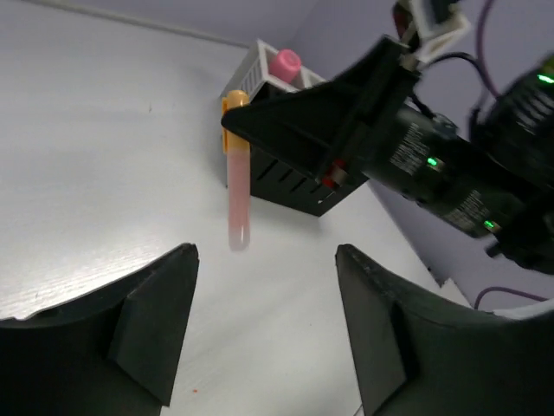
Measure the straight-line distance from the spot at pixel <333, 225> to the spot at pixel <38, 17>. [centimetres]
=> 54.3 centimetres
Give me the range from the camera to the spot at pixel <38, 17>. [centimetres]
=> 46.0 centimetres
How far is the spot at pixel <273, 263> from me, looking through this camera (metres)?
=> 0.483 metres
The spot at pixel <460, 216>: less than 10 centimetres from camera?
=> Nope
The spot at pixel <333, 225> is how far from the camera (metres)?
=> 0.622 metres
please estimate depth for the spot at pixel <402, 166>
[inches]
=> 8.7 inches
